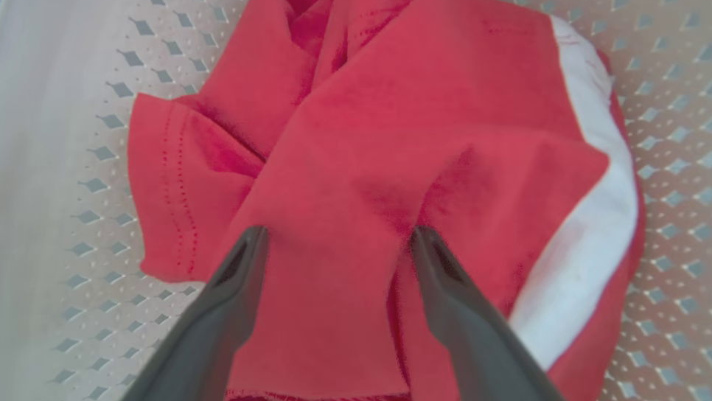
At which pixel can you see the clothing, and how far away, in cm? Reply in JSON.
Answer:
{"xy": [392, 115], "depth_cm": 11.2}

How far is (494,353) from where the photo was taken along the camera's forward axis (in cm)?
6.6

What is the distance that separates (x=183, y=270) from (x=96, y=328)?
57 millimetres

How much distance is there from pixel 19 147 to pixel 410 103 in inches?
4.91

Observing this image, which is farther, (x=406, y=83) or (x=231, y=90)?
(x=231, y=90)

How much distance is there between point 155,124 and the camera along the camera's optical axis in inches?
4.63

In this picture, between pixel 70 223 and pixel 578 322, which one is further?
pixel 70 223

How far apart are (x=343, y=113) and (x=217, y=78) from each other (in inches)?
2.62

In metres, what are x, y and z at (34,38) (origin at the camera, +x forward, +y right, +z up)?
(0.103, -0.098, 0.050)

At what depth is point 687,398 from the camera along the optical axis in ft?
0.346

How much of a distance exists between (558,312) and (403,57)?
9.2cm

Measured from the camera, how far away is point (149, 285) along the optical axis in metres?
0.164

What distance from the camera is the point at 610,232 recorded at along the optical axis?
4.09 inches

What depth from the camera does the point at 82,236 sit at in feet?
0.434

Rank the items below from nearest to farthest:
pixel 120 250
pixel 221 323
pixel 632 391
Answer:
pixel 221 323 < pixel 632 391 < pixel 120 250

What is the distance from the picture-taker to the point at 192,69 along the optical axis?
0.157m

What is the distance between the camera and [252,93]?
13.8cm

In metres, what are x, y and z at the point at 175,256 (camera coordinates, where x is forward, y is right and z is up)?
(0.124, -0.064, -0.020)
